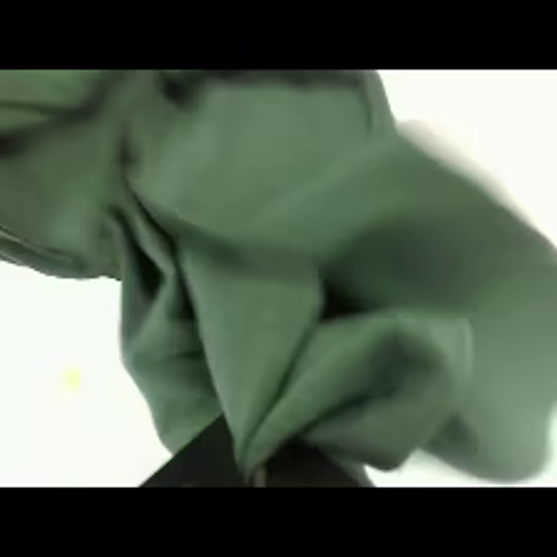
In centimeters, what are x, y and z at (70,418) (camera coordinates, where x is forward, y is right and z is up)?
(59.7, -17.9, -11.5)

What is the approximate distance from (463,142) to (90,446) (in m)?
0.439

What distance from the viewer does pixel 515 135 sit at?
0.377m

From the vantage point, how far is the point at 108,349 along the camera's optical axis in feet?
1.879

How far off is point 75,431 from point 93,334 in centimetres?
10.3

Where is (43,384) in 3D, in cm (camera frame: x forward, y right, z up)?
(62.0, -21.6, -8.1)

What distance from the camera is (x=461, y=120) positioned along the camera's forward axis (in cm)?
39.8

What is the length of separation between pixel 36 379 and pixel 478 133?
495 mm

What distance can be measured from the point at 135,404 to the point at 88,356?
0.259 ft

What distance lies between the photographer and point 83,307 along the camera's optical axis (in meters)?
0.595

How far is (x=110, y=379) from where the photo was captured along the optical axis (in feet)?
1.869

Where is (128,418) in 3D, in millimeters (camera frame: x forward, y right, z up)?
(555, -111, -107)

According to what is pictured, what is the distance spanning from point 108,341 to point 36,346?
0.108m

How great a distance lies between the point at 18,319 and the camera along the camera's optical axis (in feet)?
2.120

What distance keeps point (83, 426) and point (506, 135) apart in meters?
0.461

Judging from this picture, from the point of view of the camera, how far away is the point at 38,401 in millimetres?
623

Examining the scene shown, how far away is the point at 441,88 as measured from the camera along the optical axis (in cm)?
40.7

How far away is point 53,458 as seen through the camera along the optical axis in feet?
1.983
